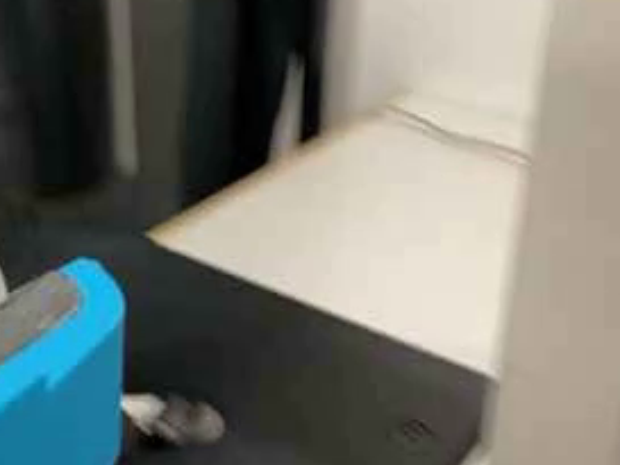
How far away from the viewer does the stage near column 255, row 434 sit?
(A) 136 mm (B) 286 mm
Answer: B
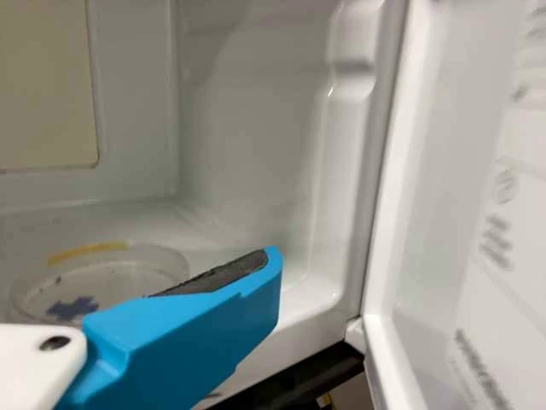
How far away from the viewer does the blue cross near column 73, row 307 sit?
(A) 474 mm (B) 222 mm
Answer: B
